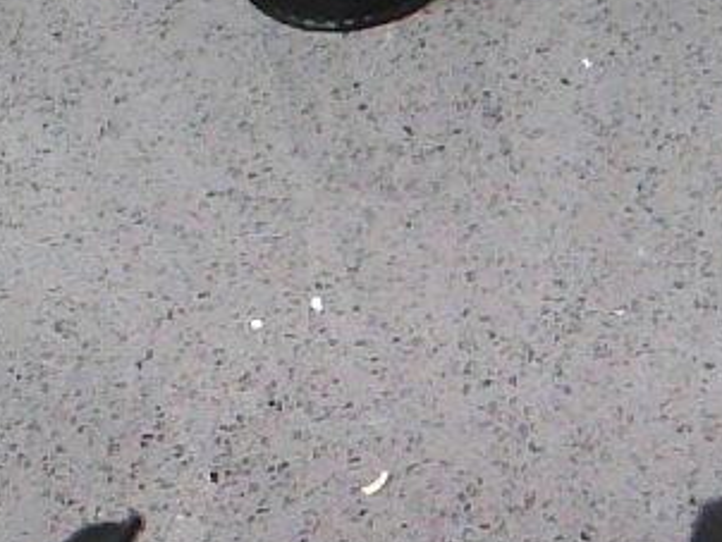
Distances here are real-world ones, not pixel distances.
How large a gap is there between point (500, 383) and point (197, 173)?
0.12m

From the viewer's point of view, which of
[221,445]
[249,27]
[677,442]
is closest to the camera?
[677,442]

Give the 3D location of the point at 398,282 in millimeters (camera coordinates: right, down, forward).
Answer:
(10, 3, 325)

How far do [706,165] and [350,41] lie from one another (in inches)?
4.67

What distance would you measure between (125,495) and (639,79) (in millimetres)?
188

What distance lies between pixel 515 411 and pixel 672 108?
0.347 ft

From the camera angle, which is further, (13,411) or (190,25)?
(190,25)

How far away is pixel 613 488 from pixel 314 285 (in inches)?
3.93

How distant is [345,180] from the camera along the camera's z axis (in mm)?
345

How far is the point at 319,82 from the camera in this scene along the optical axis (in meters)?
0.37

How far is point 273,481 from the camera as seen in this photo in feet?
0.99

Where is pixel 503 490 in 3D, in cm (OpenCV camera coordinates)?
(3.5, 5.5, 29.0)

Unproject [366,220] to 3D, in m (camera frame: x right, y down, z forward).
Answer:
(0.002, -0.014, 0.337)

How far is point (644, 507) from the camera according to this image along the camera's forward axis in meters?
0.28

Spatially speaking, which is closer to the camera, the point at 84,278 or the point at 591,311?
the point at 591,311

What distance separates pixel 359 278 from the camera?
32.7cm

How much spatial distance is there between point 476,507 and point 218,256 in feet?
0.35

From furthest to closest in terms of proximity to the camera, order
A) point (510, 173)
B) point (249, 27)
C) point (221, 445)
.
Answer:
1. point (249, 27)
2. point (510, 173)
3. point (221, 445)

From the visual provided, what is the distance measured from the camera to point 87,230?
0.35m

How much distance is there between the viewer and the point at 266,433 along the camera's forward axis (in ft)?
1.01

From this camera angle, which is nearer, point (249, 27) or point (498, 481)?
point (498, 481)

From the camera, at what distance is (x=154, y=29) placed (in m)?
0.39

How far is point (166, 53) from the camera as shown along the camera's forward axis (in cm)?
38.2
